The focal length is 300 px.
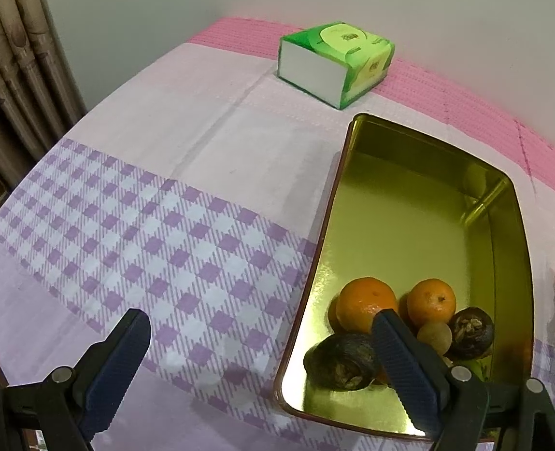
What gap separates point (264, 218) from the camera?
0.754ft

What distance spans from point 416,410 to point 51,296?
0.802 ft

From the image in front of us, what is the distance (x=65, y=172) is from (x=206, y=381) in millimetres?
242

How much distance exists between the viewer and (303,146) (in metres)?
0.277

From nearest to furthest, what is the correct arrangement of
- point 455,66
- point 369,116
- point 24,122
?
1. point 369,116
2. point 455,66
3. point 24,122

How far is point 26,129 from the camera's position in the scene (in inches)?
26.68

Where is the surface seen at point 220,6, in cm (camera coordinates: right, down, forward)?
(-10.3, -42.6, 45.5)

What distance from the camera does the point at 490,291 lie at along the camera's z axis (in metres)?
0.211

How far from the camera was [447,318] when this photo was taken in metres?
0.172

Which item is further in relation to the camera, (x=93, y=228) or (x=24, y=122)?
(x=24, y=122)

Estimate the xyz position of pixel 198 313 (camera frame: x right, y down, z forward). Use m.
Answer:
(-0.052, 0.058, 0.186)

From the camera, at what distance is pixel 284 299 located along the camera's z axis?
200mm

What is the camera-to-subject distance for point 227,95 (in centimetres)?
31.5

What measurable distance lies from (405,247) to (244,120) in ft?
0.645

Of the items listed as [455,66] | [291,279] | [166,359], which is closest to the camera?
[166,359]

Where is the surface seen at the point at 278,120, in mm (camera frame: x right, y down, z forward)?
(2, -109, 296)

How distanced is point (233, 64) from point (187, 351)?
350 mm

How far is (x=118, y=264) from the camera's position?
200 millimetres

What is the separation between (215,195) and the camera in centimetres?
23.7

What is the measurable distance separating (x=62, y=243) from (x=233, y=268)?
151 mm

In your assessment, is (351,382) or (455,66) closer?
(351,382)

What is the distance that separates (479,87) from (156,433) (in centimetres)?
60.2

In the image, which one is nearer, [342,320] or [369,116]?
[342,320]
